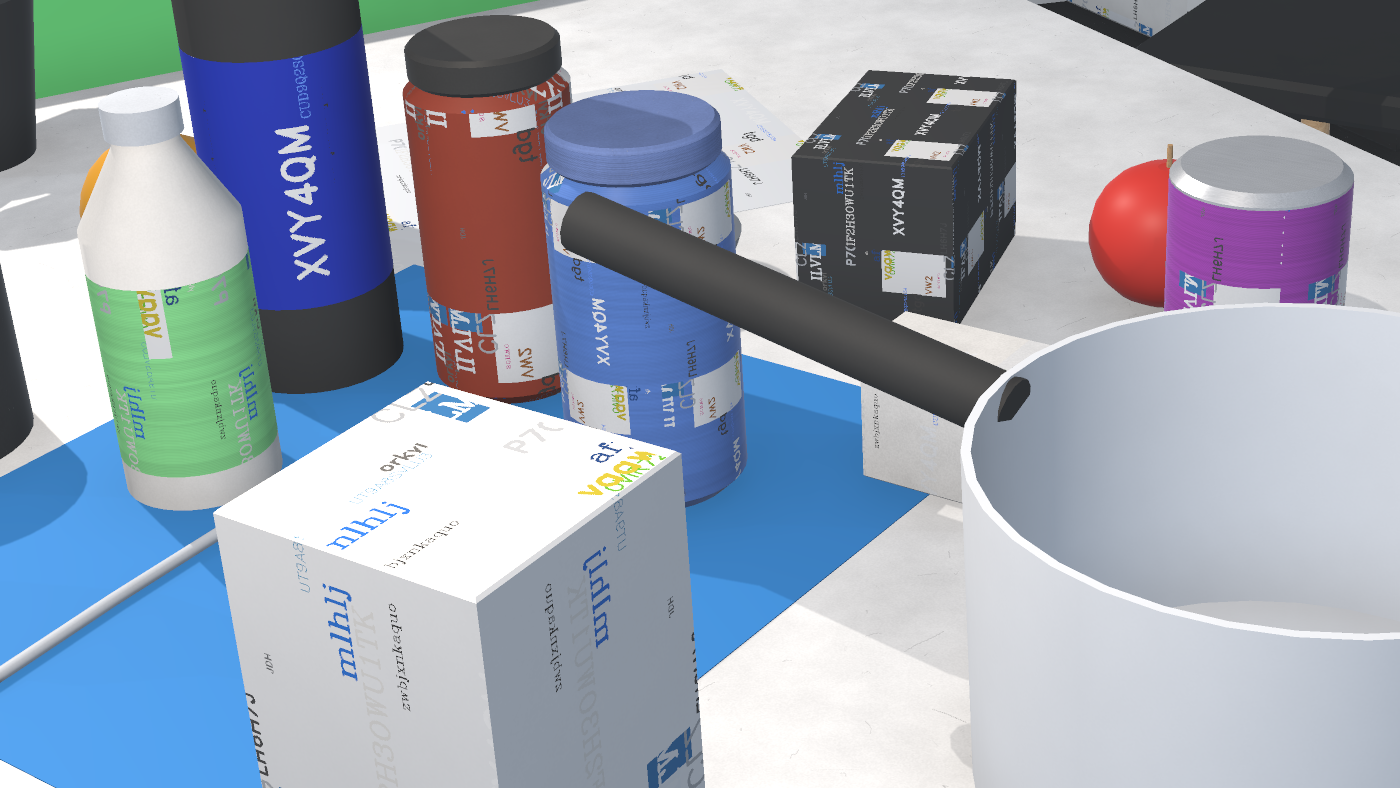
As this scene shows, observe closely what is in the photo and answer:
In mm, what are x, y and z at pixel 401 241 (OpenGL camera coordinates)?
(-148, 76, -1132)

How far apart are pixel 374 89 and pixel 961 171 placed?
1.575 ft

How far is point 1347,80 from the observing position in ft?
5.95

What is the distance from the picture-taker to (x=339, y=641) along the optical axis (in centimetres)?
47.1

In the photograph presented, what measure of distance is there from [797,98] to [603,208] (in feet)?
1.73

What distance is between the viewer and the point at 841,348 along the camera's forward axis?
730 mm

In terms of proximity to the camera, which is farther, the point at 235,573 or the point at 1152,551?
the point at 1152,551

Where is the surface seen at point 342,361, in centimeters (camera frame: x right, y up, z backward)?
(-15.4, 1.4, -98.4)

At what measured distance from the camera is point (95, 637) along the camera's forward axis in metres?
0.82

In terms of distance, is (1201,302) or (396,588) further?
(1201,302)

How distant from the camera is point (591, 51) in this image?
54.37 inches

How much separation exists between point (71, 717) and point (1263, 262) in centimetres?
44.6

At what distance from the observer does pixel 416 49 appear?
2.997ft

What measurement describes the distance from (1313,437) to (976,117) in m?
0.30

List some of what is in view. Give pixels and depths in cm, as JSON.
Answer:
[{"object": "box", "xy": [908, 193], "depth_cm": 97.7}, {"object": "bottle", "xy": [175, 313], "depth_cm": 86.2}]

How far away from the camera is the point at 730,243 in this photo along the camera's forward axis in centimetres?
84.6

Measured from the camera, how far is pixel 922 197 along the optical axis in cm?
97.6

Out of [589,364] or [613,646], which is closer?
[613,646]
